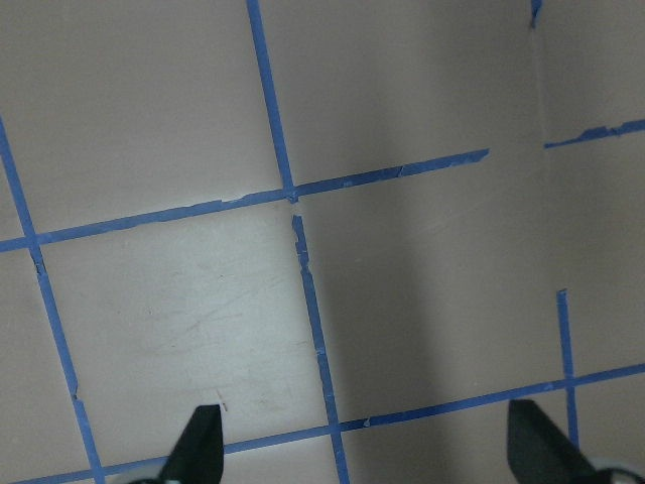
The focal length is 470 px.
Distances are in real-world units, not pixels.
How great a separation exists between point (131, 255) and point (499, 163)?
35.0cm

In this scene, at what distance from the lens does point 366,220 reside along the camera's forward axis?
1.442 ft

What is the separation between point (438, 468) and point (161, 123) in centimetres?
43.9

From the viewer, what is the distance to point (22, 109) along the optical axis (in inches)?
15.95

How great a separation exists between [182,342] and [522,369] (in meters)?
0.340

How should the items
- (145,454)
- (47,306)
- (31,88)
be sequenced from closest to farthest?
(31,88) < (47,306) < (145,454)

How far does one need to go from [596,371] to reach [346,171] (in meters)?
0.329

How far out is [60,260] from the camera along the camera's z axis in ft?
1.424

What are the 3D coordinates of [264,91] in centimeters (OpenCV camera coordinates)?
(-5.8, -13.1, 41.2)

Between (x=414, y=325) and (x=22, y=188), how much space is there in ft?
1.256

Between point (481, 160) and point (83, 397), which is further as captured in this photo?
point (83, 397)

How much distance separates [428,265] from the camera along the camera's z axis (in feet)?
1.480

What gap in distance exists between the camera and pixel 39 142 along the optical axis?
16.22 inches

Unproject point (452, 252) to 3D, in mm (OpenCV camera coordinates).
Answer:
(116, 10, 450)

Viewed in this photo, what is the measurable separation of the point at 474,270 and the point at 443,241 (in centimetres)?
4.2

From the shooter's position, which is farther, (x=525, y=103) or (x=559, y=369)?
(x=559, y=369)

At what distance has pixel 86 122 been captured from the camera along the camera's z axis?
1.346 ft

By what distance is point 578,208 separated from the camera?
446 millimetres

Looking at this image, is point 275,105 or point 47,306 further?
point 47,306

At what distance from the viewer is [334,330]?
0.460 metres

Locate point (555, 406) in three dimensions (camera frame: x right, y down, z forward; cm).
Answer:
(23.3, 17.1, 48.6)

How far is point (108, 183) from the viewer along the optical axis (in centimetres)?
42.2

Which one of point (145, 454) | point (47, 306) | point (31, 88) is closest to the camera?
point (31, 88)
